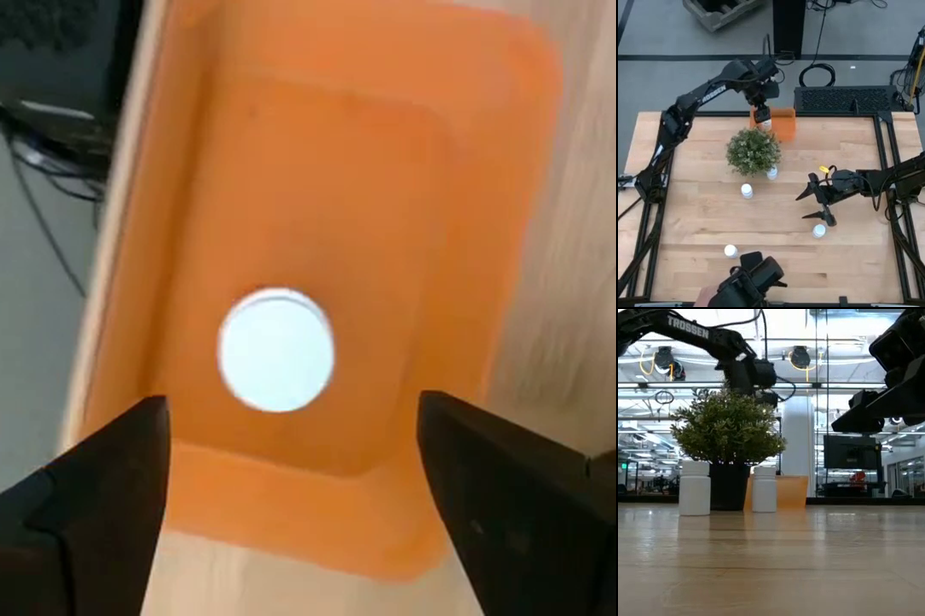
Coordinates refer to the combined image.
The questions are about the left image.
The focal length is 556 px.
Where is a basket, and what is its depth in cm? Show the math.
Location: (491, 223)
Endpoints: (122, 225), (503, 310)
Size in pixels = sqrt((503 - 122)^2 + (310 - 225)^2) = 390 px
True size: about 12.9 cm
Depth = focal length * true size / size in pixels = 556 * 12.9 / 390 = 18.4 cm
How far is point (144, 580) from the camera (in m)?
0.09
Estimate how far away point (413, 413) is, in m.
0.24
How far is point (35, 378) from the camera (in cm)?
107.1
